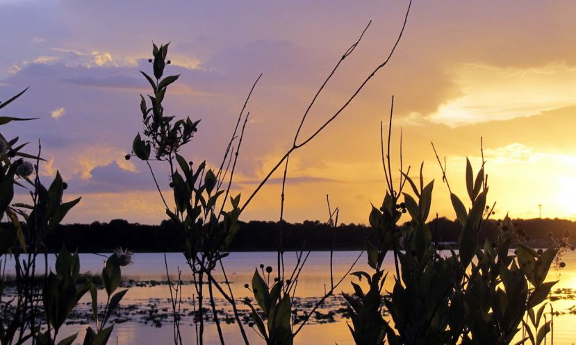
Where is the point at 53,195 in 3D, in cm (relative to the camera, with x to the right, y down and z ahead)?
(-70, 7, 202)

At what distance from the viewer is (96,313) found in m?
2.04

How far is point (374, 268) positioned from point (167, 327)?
69.4ft

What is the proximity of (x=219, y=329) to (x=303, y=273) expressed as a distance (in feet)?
191

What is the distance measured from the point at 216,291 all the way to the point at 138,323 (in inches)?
580

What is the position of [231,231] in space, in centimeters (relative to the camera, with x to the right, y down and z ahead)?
(-24, 25, 284)

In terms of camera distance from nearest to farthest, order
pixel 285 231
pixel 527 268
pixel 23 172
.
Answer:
1. pixel 527 268
2. pixel 23 172
3. pixel 285 231

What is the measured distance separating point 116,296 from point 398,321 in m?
0.89

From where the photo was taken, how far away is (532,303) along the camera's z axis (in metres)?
2.41

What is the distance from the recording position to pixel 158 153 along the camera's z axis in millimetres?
3242

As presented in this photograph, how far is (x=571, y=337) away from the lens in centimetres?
1900

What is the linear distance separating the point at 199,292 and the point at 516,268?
1.15 metres

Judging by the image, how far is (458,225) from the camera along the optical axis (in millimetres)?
2805

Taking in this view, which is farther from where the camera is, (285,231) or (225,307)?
(225,307)

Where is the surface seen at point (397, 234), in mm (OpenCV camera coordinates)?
(390, 222, 2410)

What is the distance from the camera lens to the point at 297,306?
25125mm

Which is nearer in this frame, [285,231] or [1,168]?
[1,168]

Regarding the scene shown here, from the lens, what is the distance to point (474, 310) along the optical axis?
2264 millimetres

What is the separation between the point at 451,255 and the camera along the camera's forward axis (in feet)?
7.66

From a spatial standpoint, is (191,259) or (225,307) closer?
(191,259)

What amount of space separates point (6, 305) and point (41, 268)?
67.7 metres

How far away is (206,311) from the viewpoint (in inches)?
962

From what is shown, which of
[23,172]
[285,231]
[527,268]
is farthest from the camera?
[285,231]
